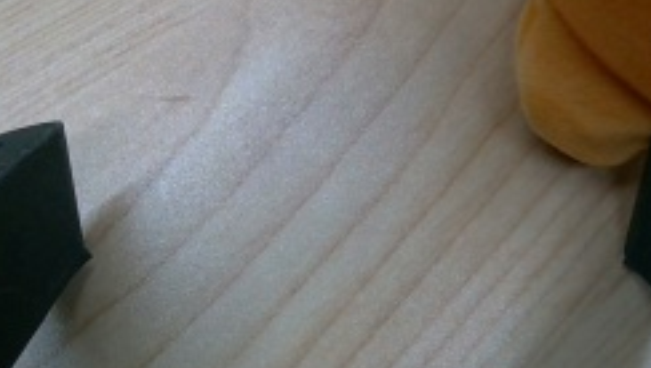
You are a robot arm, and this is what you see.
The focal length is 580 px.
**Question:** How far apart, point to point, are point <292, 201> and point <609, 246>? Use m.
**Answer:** It comes to 0.056 m.

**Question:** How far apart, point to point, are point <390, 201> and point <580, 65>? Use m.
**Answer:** It comes to 0.039 m.

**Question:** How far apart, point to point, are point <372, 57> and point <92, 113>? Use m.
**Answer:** It comes to 0.054 m.

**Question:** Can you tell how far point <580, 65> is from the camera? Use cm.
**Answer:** I'd estimate 7.8 cm.

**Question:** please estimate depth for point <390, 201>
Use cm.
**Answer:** Maybe 10.3 cm.

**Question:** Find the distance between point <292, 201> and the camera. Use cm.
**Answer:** It's 10.2 cm away.

